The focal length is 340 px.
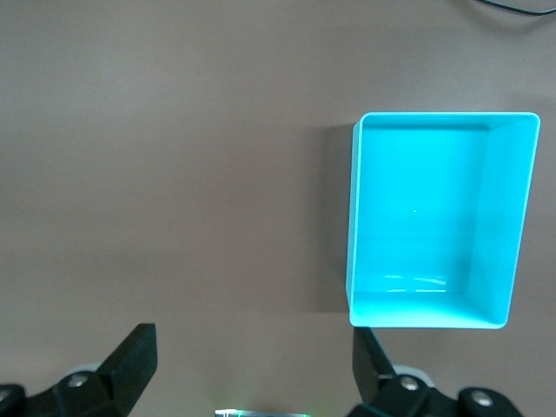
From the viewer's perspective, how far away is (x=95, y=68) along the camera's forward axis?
0.543m

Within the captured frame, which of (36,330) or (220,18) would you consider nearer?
(220,18)

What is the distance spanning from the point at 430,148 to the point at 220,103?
35.7 cm

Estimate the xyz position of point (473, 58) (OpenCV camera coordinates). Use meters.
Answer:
(0.305, -0.239, 0.526)

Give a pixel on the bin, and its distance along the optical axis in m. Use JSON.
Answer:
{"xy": [352, 226], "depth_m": 0.532}

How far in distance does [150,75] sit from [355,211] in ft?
1.292

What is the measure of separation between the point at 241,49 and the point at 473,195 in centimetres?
45.9

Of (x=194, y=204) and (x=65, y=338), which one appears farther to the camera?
(x=65, y=338)

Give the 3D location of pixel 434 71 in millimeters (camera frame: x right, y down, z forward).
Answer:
(247, -221, 532)

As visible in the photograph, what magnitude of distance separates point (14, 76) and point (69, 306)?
0.417 meters

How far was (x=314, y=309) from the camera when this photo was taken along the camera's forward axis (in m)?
0.629

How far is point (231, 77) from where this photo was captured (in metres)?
0.542

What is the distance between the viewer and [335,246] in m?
0.601

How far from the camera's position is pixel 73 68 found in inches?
21.43

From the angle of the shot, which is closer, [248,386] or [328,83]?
[328,83]

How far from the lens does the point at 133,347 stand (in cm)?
12.7

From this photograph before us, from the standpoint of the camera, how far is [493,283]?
1.799 feet

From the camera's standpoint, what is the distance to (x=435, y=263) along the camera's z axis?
60.6 centimetres
